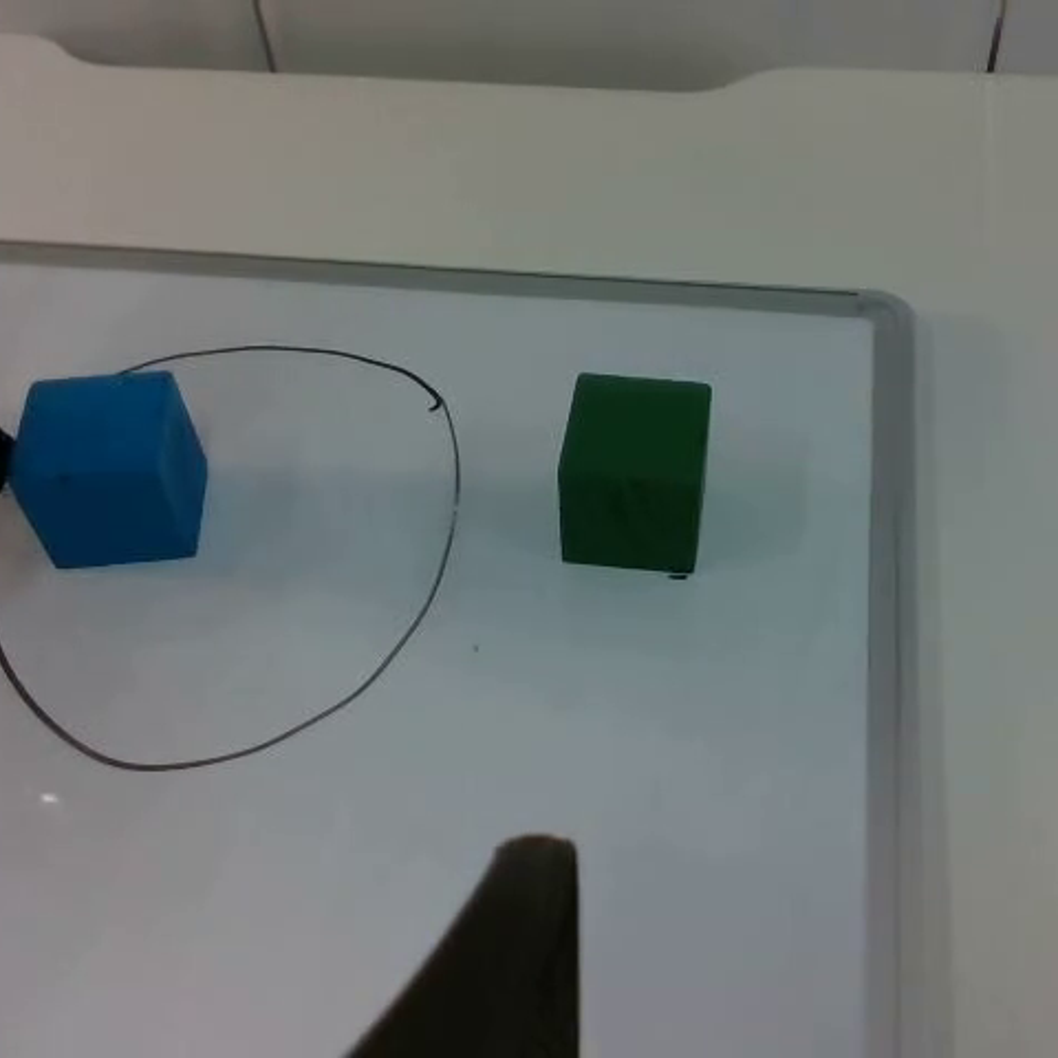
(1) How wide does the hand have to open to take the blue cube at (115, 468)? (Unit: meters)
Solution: 0.074 m.
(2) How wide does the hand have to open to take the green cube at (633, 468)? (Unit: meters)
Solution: 0.049 m.
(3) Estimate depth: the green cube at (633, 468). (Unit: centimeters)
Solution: 45.0 cm.
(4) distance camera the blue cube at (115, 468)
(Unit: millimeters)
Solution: 454 mm.
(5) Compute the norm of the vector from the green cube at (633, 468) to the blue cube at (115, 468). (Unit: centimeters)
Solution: 17.4 cm.
